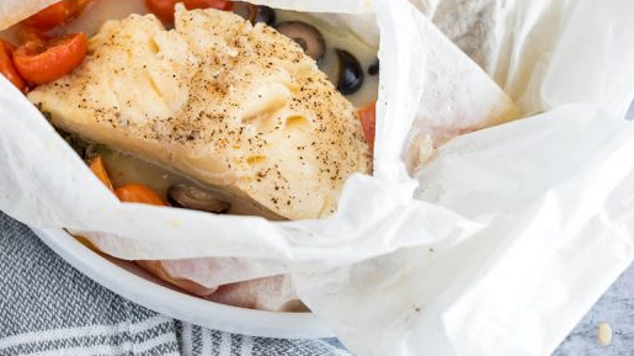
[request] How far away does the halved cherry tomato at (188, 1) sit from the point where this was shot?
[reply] The depth is 23.0 inches.
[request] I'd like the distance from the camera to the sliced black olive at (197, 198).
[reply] About 21.8 inches from the camera.
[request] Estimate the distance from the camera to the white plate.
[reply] The white plate sits about 21.3 inches away.
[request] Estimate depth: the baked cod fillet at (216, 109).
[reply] Estimated at 21.2 inches.
